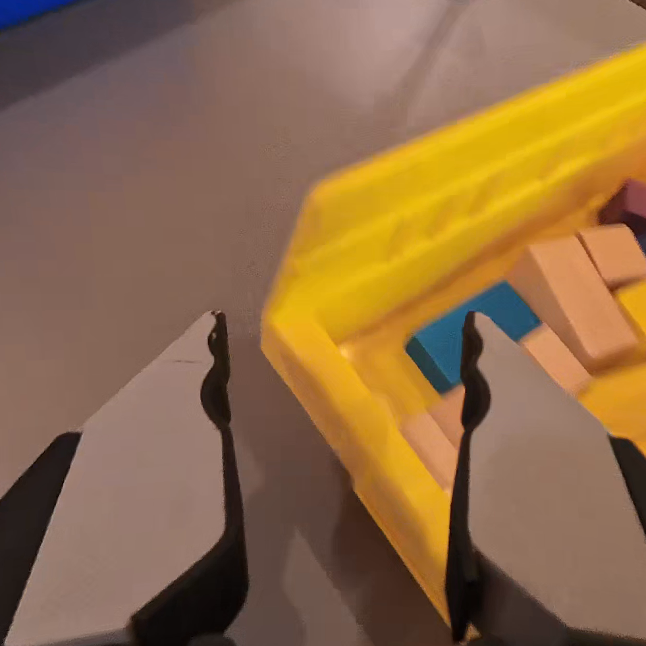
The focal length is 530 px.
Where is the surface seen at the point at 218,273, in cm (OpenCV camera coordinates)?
(-4.7, -2.1, 25.0)

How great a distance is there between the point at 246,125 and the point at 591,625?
0.933 ft

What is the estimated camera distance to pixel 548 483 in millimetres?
78

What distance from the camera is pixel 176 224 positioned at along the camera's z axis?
0.848 ft

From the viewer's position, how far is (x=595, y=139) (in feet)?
0.777

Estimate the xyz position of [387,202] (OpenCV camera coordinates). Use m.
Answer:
(0.021, -0.037, 0.169)

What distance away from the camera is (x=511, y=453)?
0.277 feet

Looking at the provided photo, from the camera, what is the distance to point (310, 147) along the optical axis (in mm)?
296

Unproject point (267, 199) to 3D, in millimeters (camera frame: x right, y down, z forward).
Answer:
(-27, -61, 275)

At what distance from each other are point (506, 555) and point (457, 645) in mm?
156

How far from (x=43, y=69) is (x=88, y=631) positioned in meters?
0.301

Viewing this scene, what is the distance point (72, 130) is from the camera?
273 mm

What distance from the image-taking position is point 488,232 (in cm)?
24.1

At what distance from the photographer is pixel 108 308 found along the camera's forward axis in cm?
23.2

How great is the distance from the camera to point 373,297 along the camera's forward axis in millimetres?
216
